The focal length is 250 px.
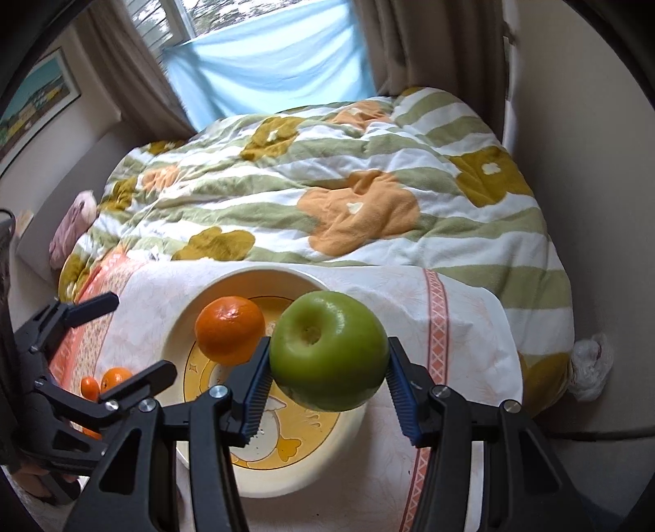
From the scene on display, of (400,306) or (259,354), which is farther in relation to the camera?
(400,306)

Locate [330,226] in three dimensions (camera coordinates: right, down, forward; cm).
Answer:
(0.4, -11.4, 53.0)

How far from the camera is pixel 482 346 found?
16.7cm

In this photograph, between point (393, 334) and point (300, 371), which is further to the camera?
point (393, 334)

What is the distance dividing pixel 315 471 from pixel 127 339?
308 mm

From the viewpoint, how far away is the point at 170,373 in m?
0.113

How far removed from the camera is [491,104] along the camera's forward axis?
0.714m

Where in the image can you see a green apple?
(329, 349)

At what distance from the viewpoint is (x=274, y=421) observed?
17.6 cm

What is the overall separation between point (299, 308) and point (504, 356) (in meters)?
0.165

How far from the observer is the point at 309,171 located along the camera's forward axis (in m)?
0.627

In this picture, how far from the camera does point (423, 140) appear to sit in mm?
650

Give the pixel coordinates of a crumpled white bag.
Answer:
[591, 364]

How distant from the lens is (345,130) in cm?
66.6

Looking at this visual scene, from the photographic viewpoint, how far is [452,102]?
23.32 inches

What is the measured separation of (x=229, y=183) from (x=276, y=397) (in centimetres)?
69.6

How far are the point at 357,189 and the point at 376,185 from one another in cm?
5.2

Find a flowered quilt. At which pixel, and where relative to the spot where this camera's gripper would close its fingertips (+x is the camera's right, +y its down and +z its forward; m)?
[327,196], offset (-0.002, -0.236, 0.453)

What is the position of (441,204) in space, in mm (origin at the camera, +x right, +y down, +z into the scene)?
(241, -161, 481)

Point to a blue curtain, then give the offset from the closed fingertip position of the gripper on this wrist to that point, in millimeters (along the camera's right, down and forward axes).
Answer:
(283, 66), offset (-233, -1137, 798)

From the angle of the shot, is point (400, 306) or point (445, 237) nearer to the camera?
point (400, 306)
